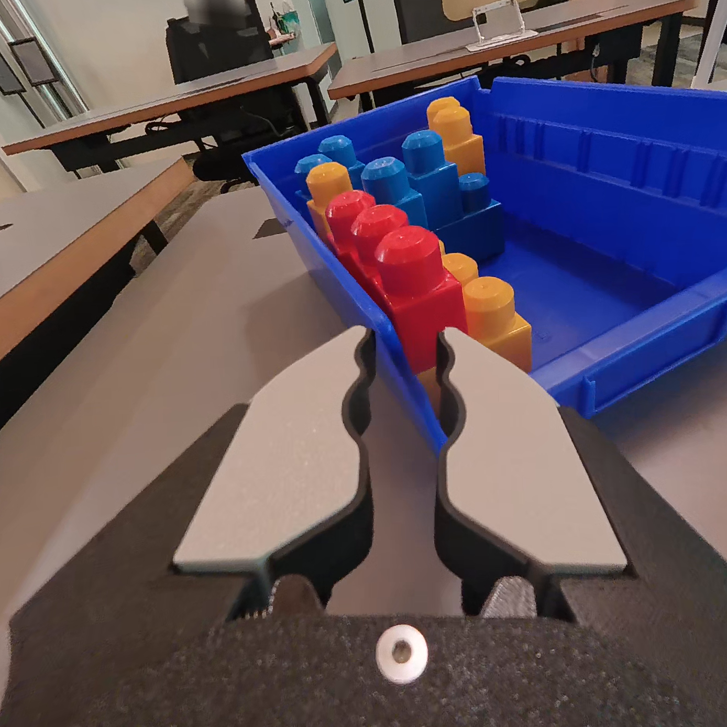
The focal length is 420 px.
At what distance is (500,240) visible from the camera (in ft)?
1.014

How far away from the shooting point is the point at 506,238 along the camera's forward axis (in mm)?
332

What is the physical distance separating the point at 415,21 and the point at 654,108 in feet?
7.992

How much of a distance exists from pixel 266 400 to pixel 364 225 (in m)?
0.112

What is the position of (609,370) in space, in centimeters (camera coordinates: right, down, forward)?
(9.4, 0.3, 15.1)

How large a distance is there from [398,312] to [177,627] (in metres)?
0.113

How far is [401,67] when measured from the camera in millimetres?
1485

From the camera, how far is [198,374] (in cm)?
31.7

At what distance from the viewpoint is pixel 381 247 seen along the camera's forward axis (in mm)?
156

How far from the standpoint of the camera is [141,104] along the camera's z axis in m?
1.738

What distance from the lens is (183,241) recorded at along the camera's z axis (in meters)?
0.541

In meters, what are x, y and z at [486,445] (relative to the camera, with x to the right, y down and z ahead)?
(0.025, 0.016, 0.081)

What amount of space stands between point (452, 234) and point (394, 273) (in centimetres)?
16.5

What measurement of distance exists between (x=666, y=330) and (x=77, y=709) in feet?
0.615

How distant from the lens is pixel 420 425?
0.563 ft

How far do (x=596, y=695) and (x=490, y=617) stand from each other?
0.014 metres

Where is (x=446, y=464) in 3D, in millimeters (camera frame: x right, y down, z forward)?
(16, 19, 78)

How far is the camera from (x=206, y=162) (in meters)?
2.074
